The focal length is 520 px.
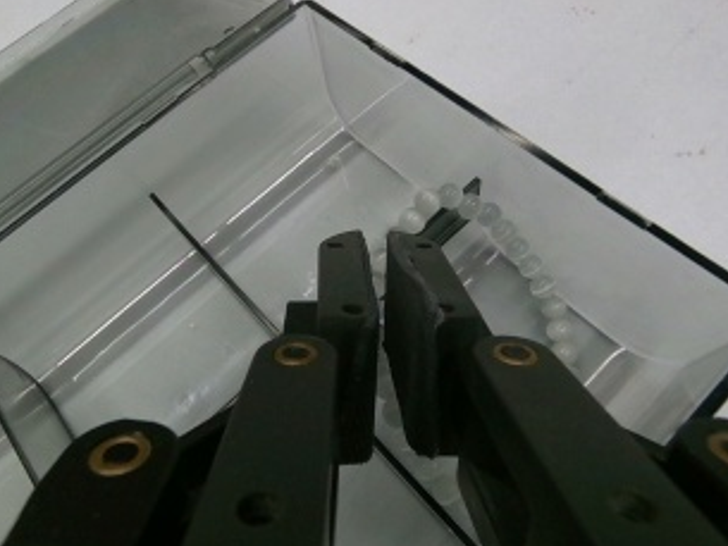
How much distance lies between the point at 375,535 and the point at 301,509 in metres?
0.078

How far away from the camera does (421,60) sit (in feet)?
0.577

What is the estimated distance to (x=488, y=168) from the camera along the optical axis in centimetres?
12.0

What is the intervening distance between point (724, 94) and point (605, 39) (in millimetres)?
39

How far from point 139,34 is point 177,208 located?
0.268 feet

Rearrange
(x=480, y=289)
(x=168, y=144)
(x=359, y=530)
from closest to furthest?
(x=359, y=530), (x=480, y=289), (x=168, y=144)

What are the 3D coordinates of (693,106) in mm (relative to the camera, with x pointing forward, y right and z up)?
(157, 97, 49)

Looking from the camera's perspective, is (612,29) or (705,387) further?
(612,29)

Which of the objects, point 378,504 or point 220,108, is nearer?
point 378,504

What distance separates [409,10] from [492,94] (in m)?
0.049

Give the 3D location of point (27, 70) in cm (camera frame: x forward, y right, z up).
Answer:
(19.3, -13.1, 7.9)

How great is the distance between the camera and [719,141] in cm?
15.1

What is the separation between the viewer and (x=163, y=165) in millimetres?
165

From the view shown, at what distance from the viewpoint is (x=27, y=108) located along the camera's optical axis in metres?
0.184

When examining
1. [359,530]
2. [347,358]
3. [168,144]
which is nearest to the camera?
[347,358]

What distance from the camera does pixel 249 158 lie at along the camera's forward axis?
0.163 metres

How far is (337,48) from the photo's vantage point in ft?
0.437

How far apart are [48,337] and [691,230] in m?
0.181

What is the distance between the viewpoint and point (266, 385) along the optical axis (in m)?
0.067

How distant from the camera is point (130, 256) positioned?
0.154 metres

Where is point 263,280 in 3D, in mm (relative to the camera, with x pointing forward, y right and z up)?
(146, -29, -2)

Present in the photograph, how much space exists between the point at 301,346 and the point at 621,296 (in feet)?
0.252

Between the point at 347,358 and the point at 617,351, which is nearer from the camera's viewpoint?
the point at 347,358
